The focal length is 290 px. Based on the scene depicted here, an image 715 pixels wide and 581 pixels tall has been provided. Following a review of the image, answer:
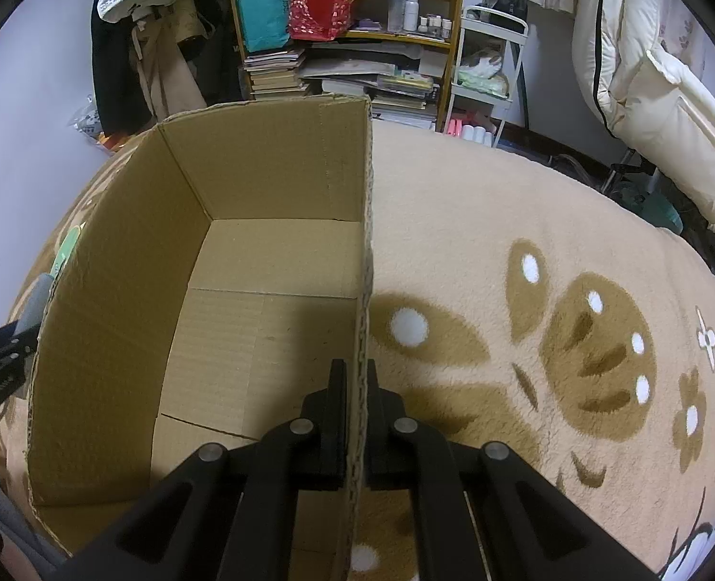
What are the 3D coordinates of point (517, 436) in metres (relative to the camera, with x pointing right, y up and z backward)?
(0.110, -0.099, -0.161)

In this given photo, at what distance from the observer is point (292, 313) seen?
200 mm

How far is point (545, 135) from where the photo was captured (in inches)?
38.30

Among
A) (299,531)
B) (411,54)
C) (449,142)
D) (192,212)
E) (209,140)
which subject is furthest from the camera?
(411,54)

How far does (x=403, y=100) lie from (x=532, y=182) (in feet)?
2.541

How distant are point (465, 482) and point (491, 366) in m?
0.139

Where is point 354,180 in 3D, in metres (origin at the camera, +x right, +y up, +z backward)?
(-0.002, 0.077, -0.194)

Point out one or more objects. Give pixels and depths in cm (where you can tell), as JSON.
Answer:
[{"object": "empty cardboard box", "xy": [257, 300], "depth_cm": 20.4}, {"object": "white duvet", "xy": [661, 95]}, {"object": "brown patterned rug", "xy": [519, 272], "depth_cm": 22.4}]

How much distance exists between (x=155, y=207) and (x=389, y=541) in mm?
264

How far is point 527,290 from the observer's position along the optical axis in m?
0.216

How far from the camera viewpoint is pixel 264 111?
0.146 meters

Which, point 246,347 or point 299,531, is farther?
point 246,347

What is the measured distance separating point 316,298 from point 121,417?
159 mm

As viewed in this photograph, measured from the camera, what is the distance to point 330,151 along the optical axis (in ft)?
0.567

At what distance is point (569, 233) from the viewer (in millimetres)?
250

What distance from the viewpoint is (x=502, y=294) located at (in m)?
0.214

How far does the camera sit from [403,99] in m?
0.856

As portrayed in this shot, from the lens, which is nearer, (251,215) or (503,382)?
(503,382)
